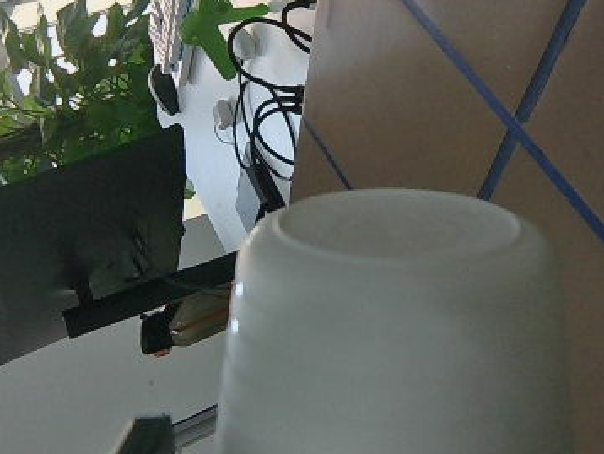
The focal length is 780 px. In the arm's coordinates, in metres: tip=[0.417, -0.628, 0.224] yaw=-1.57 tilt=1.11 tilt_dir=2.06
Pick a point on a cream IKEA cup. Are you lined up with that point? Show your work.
Cream IKEA cup: pixel (393, 417)
Spot straight below the gripper: (408, 429)
Gap right in the image ≈ 0.006 m
Gap up in the image ≈ 0.015 m
Image right, in the arm's axes = (cos(yaw), sin(yaw)) = (cos(-1.57), sin(-1.57)) = (0.001, -1.000)
Image up, in the arm's axes = (-sin(yaw), cos(yaw)) = (1.000, 0.001)
Move = gap right · image right + gap up · image up = 0.006 · (0.001, -1.000) + 0.015 · (1.000, 0.001) = (0.015, -0.006) m
Goal = tip + move = (0.417, -0.628) + (0.015, -0.006) = (0.432, -0.634) m
Distance to move = √(0.015² + (-0.006)²) = 0.016 m
Lined up (within 0.02 m)? 0.016 < 0.02, so yes
